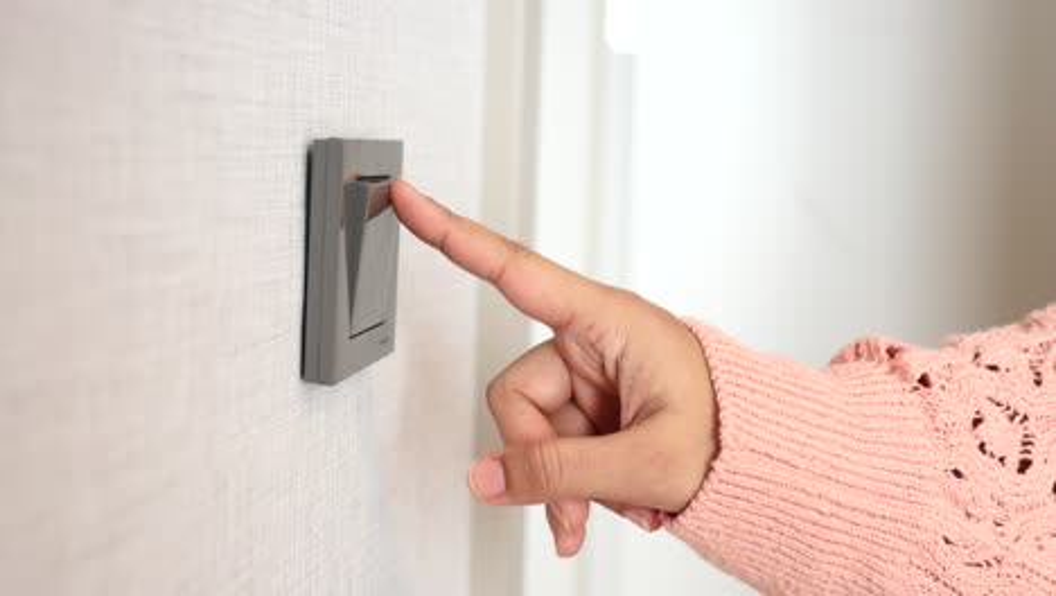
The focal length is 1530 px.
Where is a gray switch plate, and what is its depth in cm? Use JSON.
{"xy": [350, 256], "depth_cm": 54.7}
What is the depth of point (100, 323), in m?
0.401
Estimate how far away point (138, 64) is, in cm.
41.0
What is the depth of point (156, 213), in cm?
42.2
